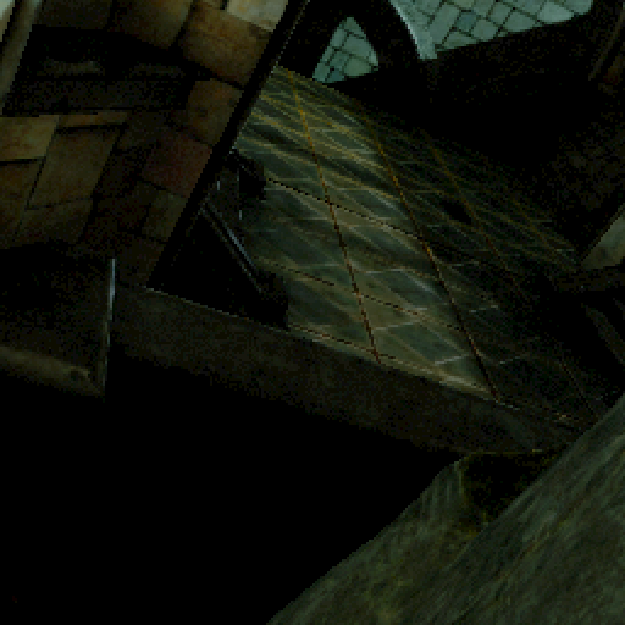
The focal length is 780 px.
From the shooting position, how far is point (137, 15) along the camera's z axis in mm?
4391

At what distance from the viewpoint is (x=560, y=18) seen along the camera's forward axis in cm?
1370

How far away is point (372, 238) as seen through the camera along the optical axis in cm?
970

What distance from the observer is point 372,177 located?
1132cm

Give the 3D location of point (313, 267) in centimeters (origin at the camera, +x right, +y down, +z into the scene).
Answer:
(-1, -54, 840)

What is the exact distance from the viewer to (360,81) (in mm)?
13793

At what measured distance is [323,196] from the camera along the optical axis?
9945 mm

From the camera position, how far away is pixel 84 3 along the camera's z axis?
13.3 ft

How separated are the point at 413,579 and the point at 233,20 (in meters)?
3.55

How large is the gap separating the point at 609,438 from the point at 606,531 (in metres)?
0.31

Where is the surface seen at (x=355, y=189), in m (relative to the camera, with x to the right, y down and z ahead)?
(0.56, -1.76, 10.65)

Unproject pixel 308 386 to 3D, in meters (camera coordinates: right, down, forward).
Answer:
(-0.04, 0.43, 5.13)

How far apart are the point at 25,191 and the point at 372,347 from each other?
4.22 meters

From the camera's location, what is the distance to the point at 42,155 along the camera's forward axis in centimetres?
419

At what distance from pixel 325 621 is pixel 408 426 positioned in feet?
10.6

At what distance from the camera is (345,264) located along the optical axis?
8.80 m
